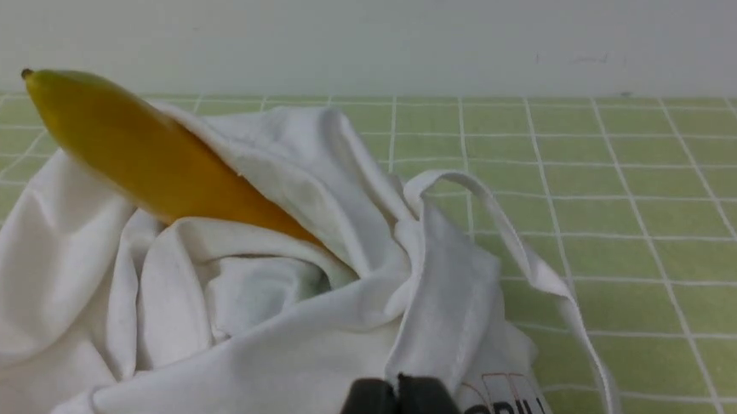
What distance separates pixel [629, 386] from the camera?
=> About 36.7cm.
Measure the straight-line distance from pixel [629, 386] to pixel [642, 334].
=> About 4.0cm.
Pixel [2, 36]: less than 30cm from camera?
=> No.
